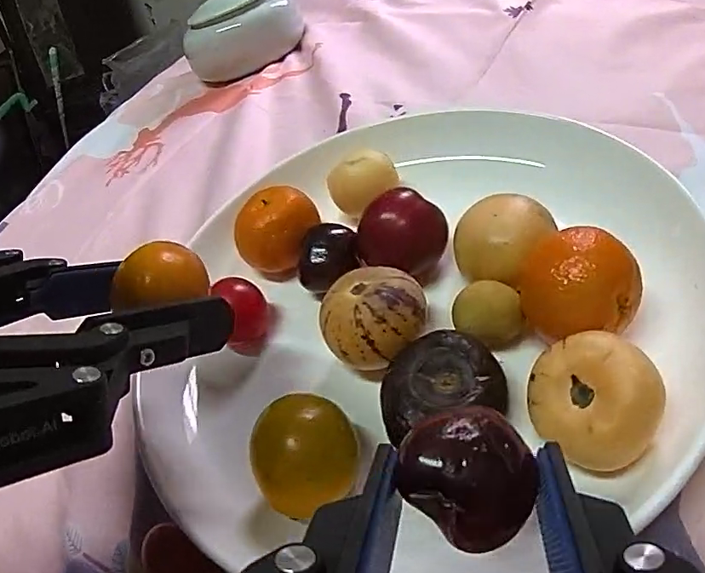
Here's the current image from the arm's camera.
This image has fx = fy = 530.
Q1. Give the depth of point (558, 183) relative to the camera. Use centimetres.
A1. 24.5

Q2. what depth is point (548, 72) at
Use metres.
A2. 0.355

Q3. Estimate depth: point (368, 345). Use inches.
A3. 7.5

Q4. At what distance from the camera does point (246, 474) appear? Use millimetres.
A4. 196

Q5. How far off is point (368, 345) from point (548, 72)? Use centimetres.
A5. 28.3

